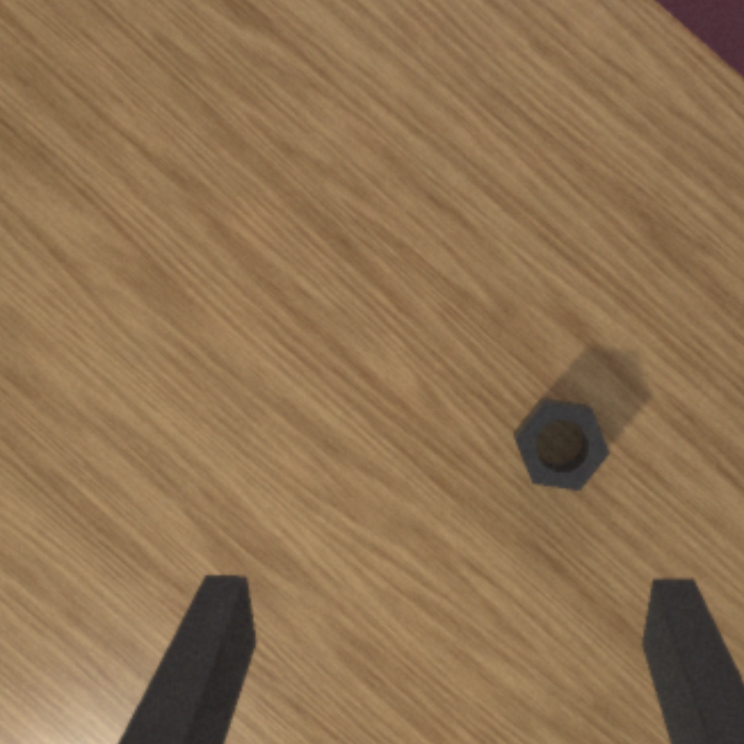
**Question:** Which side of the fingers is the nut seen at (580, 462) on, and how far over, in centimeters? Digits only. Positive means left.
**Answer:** -4.9

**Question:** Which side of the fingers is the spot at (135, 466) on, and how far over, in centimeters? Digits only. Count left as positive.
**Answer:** +13.3

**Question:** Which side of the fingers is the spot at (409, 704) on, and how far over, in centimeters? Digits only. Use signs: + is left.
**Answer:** +2.0

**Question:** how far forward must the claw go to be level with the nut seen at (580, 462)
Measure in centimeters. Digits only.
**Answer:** 14.0

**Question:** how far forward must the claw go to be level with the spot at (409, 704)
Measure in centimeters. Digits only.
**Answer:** 11.3

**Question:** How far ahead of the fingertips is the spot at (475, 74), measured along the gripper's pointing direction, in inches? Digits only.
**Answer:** 8.5

